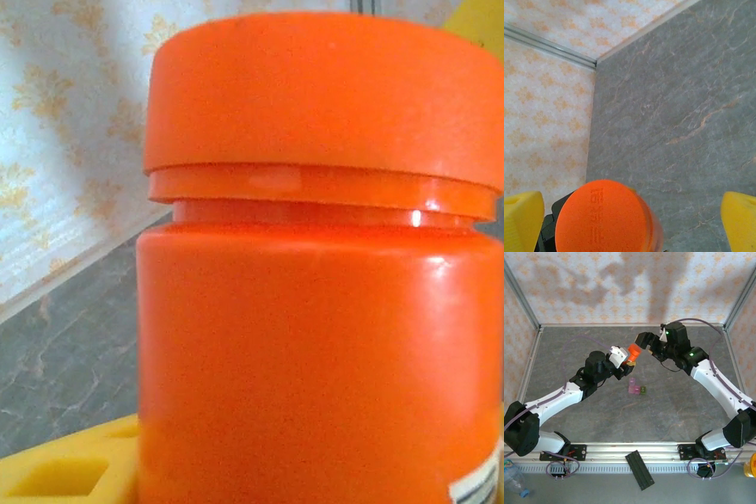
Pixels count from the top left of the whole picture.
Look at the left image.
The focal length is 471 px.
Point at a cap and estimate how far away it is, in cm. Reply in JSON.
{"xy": [325, 92], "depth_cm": 4.9}
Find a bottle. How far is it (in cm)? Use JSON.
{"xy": [318, 368], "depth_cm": 5.0}
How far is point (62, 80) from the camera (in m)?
0.454
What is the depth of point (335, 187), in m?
0.052
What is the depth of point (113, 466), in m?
0.065
